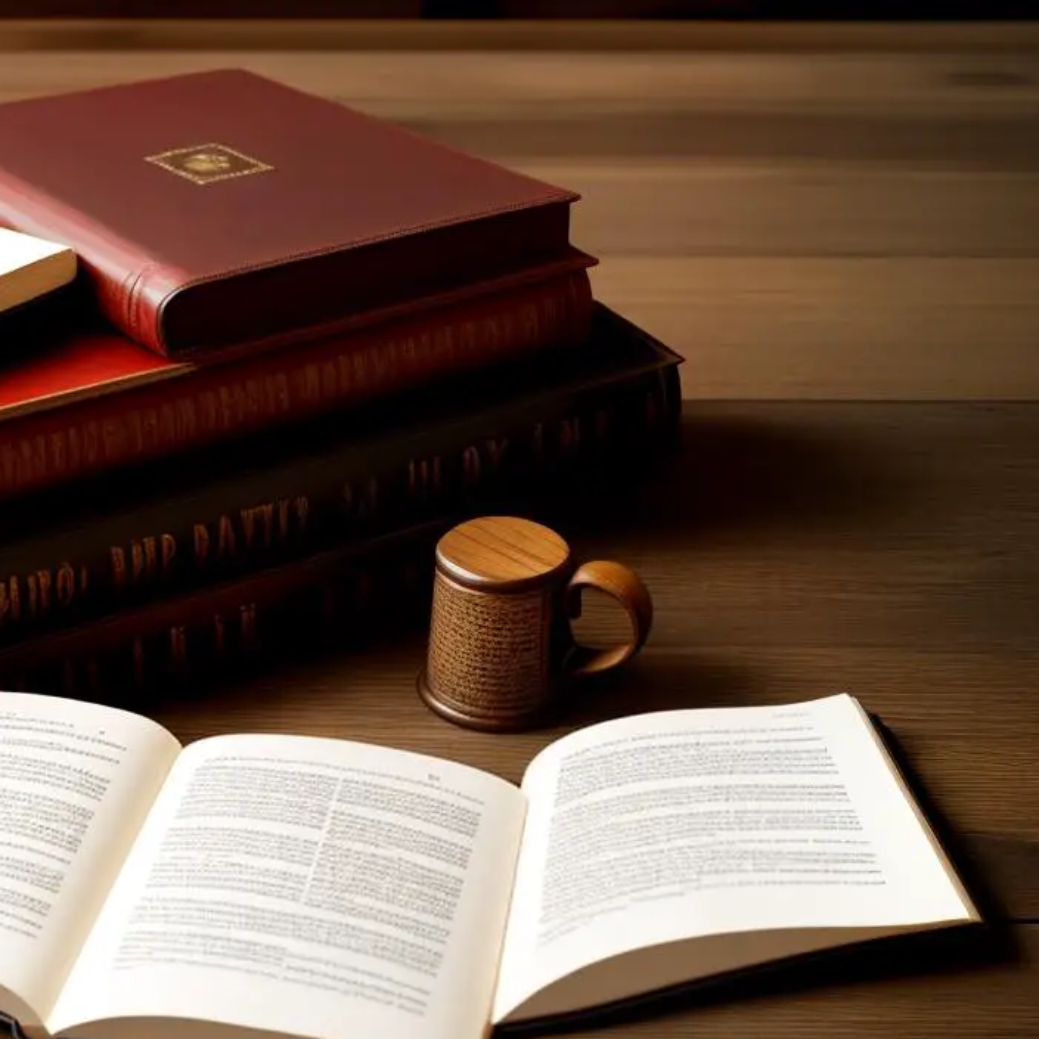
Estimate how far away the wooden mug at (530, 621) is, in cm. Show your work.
Opposite edges: (429, 623), (653, 623)
Actual size ≈ 11.8 cm
Size in the image = 653 − 429 = 224 px
Focal length ≈ 1820 px
Distance = focal length × actual size / size in the image = 1820 × 11.8 / 224 = 95.9 cm
